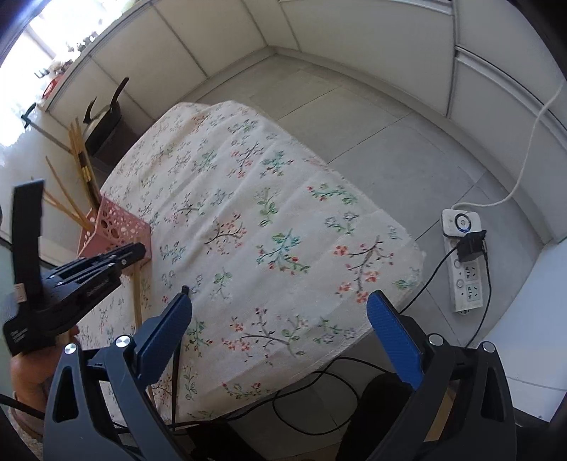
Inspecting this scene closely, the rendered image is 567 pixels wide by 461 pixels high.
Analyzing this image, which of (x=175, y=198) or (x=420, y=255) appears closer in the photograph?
(x=420, y=255)

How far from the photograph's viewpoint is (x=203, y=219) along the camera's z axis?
265 mm

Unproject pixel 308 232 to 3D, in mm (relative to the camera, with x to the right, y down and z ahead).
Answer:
(27, -2, 206)

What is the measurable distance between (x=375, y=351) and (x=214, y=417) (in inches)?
12.41

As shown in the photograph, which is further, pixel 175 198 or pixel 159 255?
pixel 175 198

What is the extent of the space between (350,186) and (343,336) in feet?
0.513

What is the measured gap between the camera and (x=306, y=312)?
178 mm

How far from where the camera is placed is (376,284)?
0.165 meters

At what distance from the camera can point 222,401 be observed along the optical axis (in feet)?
0.555

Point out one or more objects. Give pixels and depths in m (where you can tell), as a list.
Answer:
- power strip [464, 267]: 0.314 m
- black chopstick [177, 354]
- holder [113, 230]: 0.228 m

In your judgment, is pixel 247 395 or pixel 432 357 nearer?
pixel 432 357

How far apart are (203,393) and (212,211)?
0.706 ft

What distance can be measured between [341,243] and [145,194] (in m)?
0.368

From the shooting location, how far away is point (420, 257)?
17.3cm

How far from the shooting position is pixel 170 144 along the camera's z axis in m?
0.383

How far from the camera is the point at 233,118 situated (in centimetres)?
33.7

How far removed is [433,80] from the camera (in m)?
0.329

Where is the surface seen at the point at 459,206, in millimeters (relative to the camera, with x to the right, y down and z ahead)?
(415, -64, 377)
